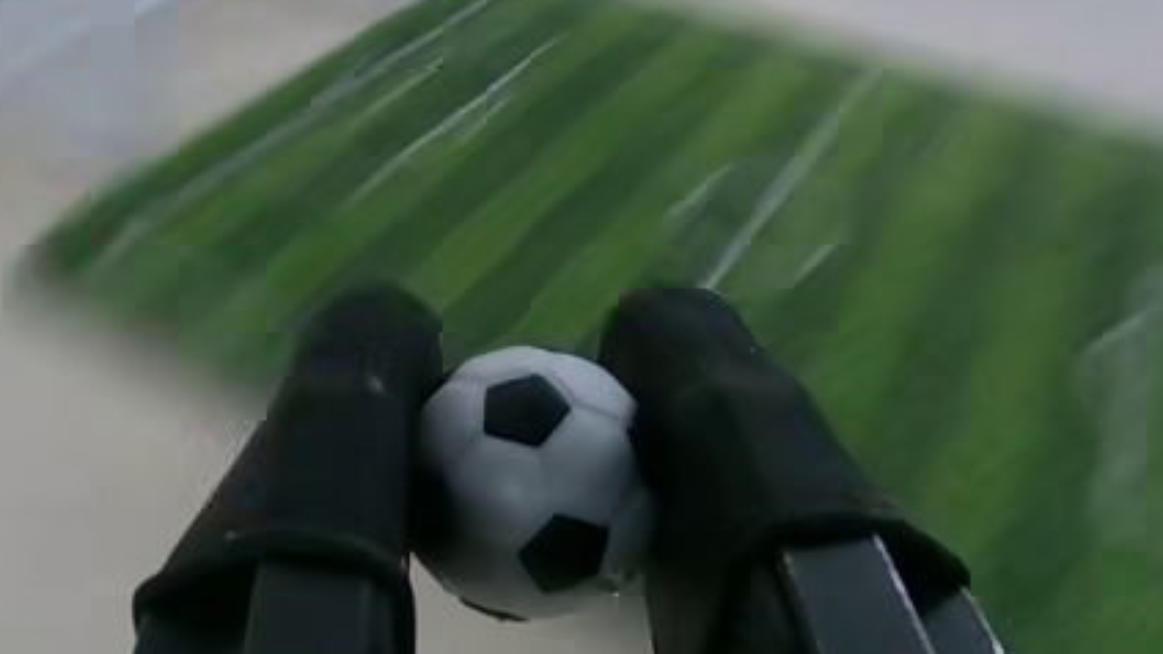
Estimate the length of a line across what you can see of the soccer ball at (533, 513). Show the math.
Actual size ≈ 2.0 cm
Opposite edges: (530, 620), (538, 351)
Apparent size = √((538 - 530)² + (620 - 351)²) = 269 px
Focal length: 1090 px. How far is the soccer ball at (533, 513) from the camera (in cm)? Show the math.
Distance from the camera = focal length · actual size / apparent size = 1090 · 2.0 / 269 = 8.1 cm
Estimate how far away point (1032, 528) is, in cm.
17.6
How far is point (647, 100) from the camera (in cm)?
29.1
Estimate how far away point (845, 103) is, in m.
0.289
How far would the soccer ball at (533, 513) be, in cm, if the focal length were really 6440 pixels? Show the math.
Distance from the camera = focal length · actual size / apparent size = 6440 · 2.0 / 269 = 47.9 cm
